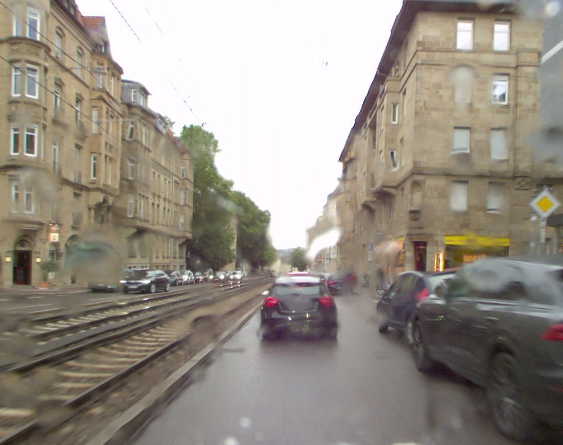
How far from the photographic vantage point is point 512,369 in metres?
4.14

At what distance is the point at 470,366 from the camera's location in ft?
16.6

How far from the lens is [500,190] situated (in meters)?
28.8

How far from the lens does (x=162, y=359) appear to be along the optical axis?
26.8 feet

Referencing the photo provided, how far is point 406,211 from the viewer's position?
99.2 ft

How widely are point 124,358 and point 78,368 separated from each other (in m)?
1.04

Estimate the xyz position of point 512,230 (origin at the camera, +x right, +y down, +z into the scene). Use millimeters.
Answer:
(13735, 549, 28415)

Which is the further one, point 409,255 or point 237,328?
point 409,255

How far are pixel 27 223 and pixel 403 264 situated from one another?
23033mm

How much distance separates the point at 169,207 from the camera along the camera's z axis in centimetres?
6166

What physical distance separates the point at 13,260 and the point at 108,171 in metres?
11.2

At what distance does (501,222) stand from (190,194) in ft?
158

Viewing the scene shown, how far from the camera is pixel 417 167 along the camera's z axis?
28.9 m

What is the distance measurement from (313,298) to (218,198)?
234 ft

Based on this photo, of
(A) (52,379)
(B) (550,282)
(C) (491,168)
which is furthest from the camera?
(C) (491,168)

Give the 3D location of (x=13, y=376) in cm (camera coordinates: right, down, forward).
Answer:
(-364, 208, 646)

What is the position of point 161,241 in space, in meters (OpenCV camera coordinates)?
(-14.25, 2.45, 57.97)

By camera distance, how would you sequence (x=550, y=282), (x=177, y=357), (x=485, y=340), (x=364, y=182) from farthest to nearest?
1. (x=364, y=182)
2. (x=177, y=357)
3. (x=485, y=340)
4. (x=550, y=282)

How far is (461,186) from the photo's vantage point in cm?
2893

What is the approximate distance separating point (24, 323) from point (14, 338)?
1.82 m

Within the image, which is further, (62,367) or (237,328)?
(237,328)

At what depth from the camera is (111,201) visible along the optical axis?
40.0 meters

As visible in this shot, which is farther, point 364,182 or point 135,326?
point 364,182
